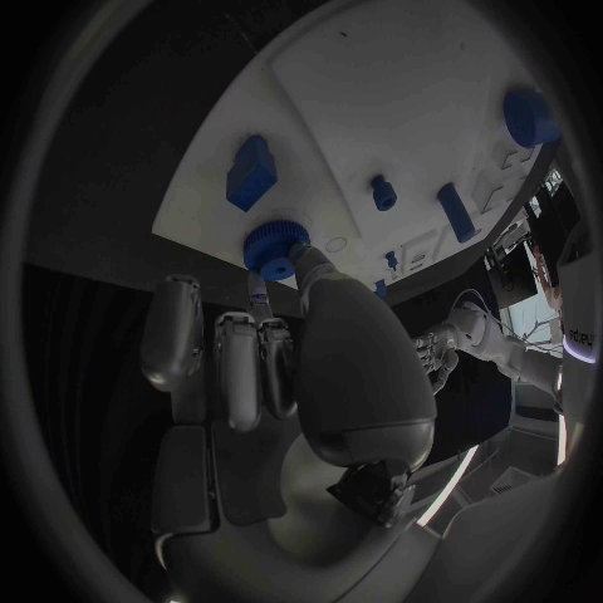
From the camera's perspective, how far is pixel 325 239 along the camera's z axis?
0.509 ft

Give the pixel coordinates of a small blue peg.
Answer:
(383, 194)

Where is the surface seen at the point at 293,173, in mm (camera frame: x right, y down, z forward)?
(-3, -61, 90)

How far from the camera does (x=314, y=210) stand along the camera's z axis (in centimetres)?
12.0

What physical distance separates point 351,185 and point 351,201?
0.039ft

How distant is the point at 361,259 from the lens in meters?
0.21

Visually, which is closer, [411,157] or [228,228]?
[411,157]

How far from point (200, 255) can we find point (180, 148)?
3.52 inches

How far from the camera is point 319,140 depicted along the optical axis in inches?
2.44

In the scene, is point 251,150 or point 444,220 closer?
point 251,150

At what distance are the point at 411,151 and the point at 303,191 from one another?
71 millimetres

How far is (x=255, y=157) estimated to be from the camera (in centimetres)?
5.8

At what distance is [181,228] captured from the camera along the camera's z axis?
99 mm

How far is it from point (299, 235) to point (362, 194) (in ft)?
0.17

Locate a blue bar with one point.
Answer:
[456,211]

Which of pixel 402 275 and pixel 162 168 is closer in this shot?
pixel 162 168

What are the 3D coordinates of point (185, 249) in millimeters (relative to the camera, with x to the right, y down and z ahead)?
(-100, -37, 127)

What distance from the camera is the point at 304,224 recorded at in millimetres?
131

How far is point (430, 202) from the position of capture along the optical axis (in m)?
0.11
